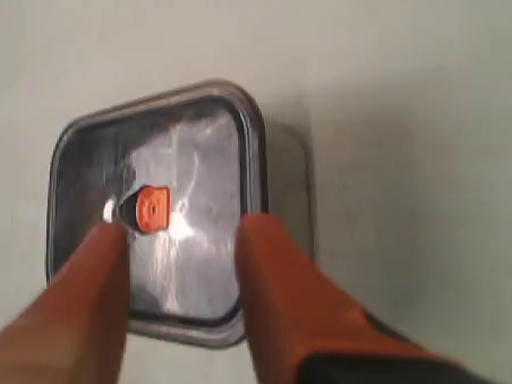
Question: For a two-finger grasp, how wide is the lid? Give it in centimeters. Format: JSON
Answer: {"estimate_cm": 3.1}

